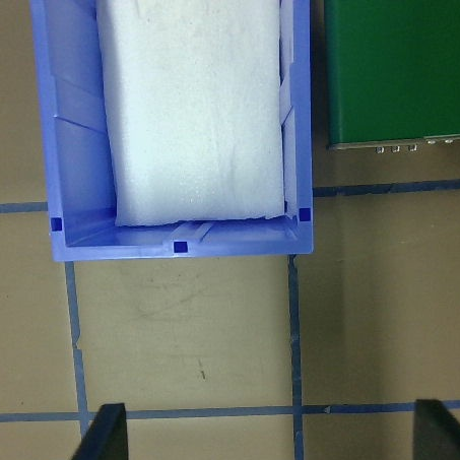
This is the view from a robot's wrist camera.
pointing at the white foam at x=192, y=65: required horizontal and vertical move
2.0 inches to the left, 7.6 inches up
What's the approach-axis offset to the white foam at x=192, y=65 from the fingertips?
About 12.0 inches
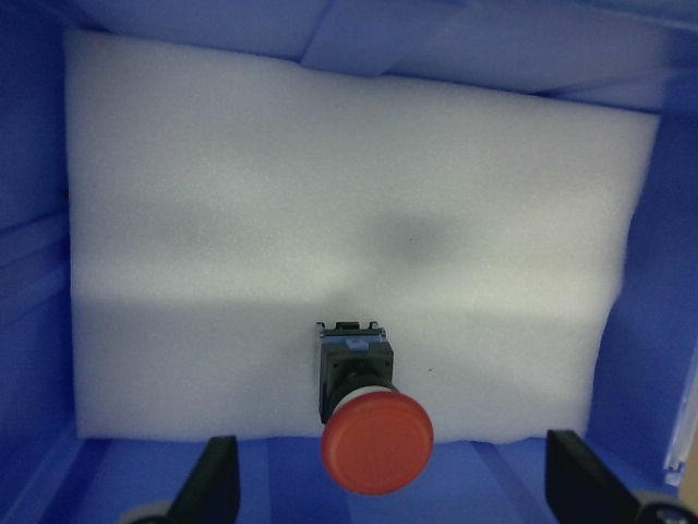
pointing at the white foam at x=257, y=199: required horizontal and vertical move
2.1 inches to the left, 3.1 inches up
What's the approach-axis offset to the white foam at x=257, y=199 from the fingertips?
About 2.7 inches
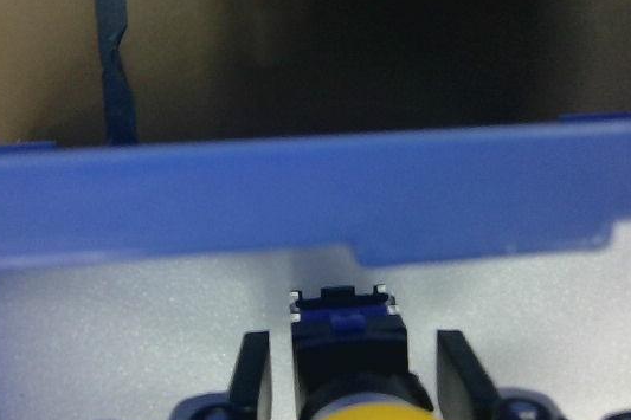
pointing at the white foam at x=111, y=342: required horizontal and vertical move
2.9 inches to the left, 0.0 inches up
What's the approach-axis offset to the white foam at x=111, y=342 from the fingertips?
About 0.4 inches
